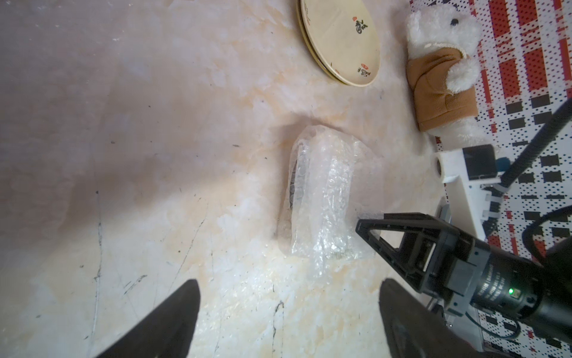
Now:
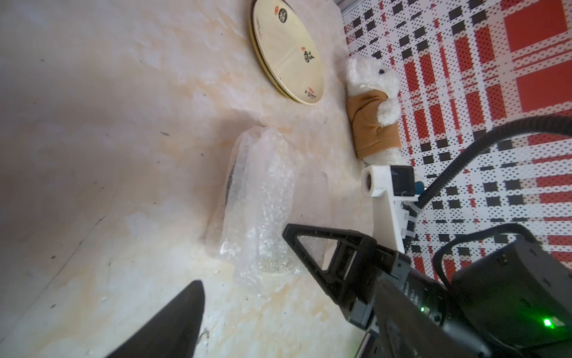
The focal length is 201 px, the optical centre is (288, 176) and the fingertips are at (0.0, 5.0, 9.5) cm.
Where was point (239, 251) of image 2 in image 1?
[307, 248]
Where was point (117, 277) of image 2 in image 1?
[217, 263]
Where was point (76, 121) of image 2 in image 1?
[176, 149]
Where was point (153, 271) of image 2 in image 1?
[240, 258]
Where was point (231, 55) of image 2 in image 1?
[282, 52]
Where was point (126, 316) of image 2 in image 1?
[226, 290]
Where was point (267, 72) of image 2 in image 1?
[318, 60]
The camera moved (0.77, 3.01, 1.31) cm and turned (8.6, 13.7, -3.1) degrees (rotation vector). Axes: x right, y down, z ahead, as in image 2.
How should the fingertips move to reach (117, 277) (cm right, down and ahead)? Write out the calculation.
Match in image 1: (217, 263)
Lens distortion: small
With the camera's turn undone = (217, 263) rotated by (-8.6, -13.7, 3.1) degrees = (140, 311)
Disparity in y = 311 - 277 = 34 px
Pixels from centre = 311 - 176 = 135 px
Depth = (focal length * move down - pixels from centre * move ahead) / disparity = (201 * 3.01 - 135 * 1.31) / 34 = (605.01 - 176.85) / 34 = 428.16 / 34 = 12.6 cm
Right of the camera: about -10.8 cm
Down from the camera: about 5.9 cm
From the fingertips = (right, down, depth) - fingertips = (-10.8, 5.9, 12.6) - (0.0, 5.0, 9.5) = (-10.8, 0.9, 3.1) cm
Would closing now pinch that exact spot? no
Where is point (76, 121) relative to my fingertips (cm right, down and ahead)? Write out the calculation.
Match in image 1: (176, 149)
Lens distortion: small
With the camera's turn undone = (176, 149) rotated by (-8.6, -13.7, 3.1) degrees = (105, 169)
Disparity in y = 169 - 121 = 48 px
Pixels from centre = 169 - 176 = -7 px
Depth = (focal length * move down - pixels from centre * move ahead) / disparity = (201 * 3.01 - (-7) * 1.31) / 48 = (605.01 - (-9.17)) / 48 = 614.18 / 48 = 12.8 cm
Right of the camera: about -13.6 cm
Down from the camera: about -3.3 cm
From the fingertips = (right, down, depth) - fingertips = (-13.6, -3.3, 12.8) - (0.0, 5.0, 9.5) = (-13.6, -8.3, 3.3) cm
Would closing now pinch that exact spot? no
